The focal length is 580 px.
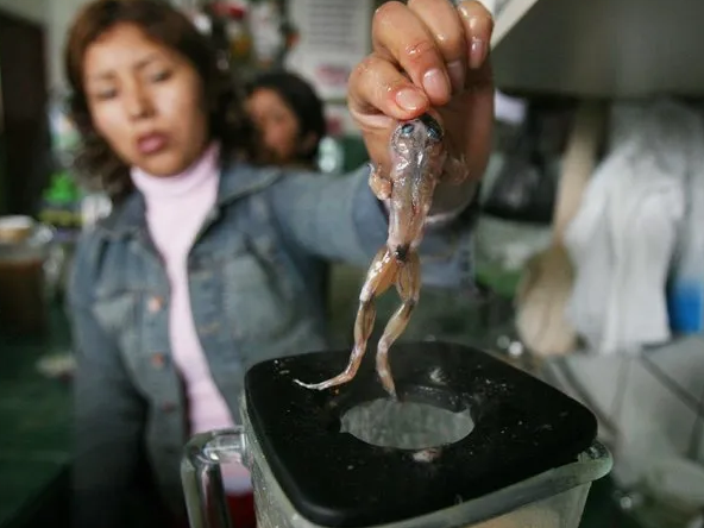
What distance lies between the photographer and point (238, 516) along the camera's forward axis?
1.33ft

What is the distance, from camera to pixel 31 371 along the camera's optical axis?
0.97 metres

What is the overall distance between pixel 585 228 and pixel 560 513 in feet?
1.80

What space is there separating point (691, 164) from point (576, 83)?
7.4 inches

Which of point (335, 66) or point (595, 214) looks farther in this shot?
point (335, 66)

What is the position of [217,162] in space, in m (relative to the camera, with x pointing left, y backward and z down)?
(0.16, -0.69, -0.12)

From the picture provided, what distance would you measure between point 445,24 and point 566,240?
540 millimetres

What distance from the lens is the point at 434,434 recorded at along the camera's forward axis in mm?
298

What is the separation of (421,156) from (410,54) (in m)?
0.07

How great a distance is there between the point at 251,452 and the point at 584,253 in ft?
1.95

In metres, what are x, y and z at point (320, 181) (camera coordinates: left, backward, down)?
(0.03, -0.63, -0.09)

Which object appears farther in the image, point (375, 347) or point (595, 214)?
point (595, 214)

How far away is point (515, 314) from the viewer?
2.65 feet

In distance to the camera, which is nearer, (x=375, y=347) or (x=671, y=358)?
(x=375, y=347)

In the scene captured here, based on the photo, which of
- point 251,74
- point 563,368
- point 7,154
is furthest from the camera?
point 7,154

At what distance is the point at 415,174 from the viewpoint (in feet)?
0.79

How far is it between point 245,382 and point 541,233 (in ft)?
2.30

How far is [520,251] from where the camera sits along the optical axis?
891 millimetres

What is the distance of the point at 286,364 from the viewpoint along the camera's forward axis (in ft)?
0.95

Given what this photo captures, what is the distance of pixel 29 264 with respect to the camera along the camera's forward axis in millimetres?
1134

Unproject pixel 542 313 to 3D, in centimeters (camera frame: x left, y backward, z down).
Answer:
(-27, -80, 7)

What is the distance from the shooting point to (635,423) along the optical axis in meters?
0.78

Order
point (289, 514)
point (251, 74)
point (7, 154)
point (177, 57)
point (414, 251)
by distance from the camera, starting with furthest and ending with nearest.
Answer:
1. point (7, 154)
2. point (251, 74)
3. point (177, 57)
4. point (414, 251)
5. point (289, 514)
